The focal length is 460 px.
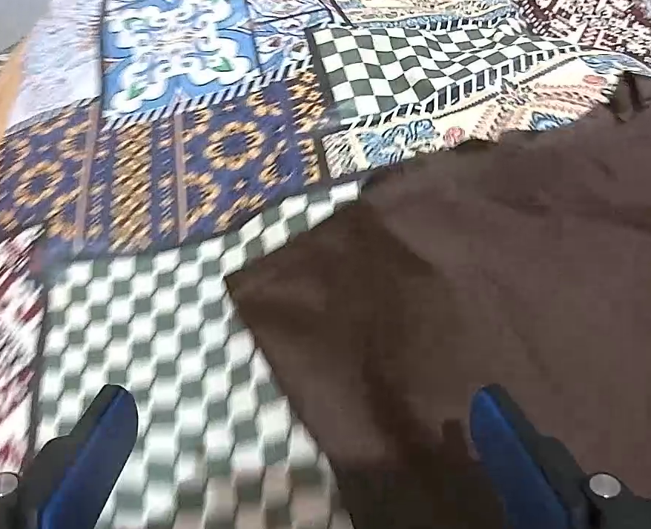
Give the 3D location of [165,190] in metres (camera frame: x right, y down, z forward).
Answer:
(-0.109, -0.051, 0.297)

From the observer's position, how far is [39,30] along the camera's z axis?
0.36 meters

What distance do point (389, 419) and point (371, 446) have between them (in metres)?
0.01

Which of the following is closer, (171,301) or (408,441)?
(408,441)

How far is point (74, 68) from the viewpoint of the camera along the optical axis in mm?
340

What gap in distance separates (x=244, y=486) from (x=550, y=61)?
31.6 cm

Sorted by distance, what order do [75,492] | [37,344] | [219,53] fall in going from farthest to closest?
[219,53] > [37,344] > [75,492]

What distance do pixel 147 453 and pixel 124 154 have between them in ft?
0.71

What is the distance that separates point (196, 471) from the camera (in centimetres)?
18.8

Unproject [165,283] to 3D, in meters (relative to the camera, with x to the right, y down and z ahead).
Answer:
(-0.095, 0.011, 0.261)

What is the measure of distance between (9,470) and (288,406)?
6.45 inches

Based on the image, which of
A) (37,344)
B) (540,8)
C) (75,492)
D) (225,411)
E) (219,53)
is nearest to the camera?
(75,492)

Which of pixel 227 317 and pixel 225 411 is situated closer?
pixel 225 411

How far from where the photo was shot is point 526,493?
0.08 metres

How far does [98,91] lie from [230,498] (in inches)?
13.10

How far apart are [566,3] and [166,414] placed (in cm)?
52.2

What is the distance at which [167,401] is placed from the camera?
0.21 m

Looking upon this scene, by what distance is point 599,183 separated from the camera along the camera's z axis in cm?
18.8

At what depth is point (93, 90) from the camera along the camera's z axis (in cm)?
33.5

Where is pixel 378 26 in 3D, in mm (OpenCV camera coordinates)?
(47, -202, 349)

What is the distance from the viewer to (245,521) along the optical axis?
16.5 cm

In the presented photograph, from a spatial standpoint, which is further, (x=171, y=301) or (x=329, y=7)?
(x=329, y=7)

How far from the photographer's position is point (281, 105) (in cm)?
31.5
